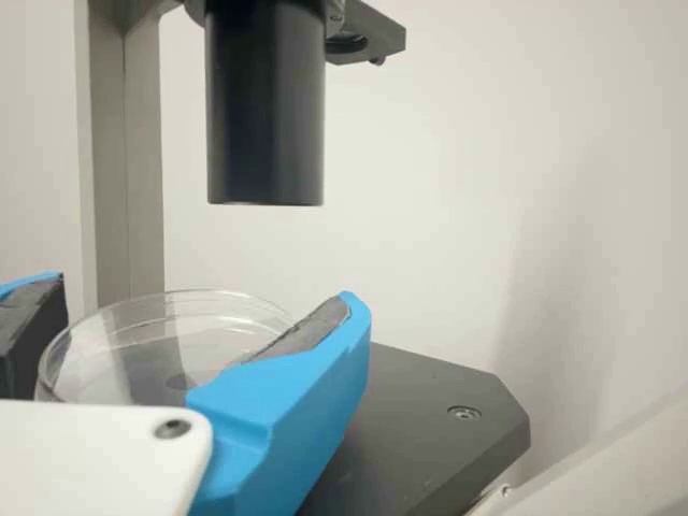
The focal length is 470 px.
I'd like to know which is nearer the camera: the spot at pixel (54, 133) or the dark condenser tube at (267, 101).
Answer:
dark condenser tube at (267, 101)
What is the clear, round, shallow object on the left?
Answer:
It looks like a clear petri dish.
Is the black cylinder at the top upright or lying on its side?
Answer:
The black cylinder is upright, pointing straight down.
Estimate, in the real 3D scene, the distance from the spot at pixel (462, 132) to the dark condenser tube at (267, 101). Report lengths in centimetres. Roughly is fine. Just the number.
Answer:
33
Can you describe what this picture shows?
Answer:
A gripper with blue fingers and grey pads is around a clear round dish at a dark platform, with a black cylinder hanging above and a pale wall behind.
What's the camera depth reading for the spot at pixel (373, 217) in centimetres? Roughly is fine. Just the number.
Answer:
50
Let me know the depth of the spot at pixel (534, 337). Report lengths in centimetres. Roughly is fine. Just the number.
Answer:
45
